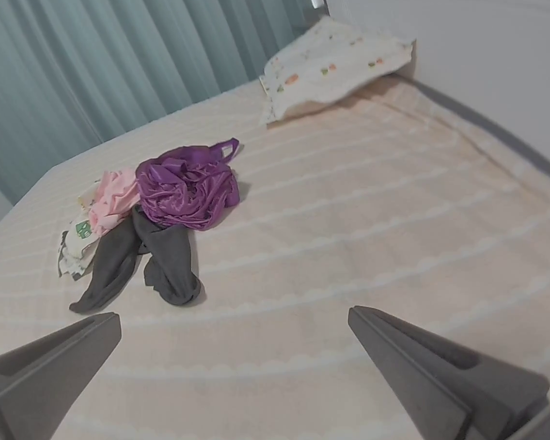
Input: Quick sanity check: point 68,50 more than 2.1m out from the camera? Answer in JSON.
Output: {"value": false}
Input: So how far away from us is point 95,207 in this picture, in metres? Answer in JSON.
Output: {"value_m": 0.445}
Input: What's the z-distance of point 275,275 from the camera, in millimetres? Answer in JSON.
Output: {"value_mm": 339}
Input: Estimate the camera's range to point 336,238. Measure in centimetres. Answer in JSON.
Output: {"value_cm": 35.7}
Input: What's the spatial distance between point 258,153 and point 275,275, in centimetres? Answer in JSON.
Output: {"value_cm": 33.3}
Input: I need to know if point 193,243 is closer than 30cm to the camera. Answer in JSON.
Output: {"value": false}
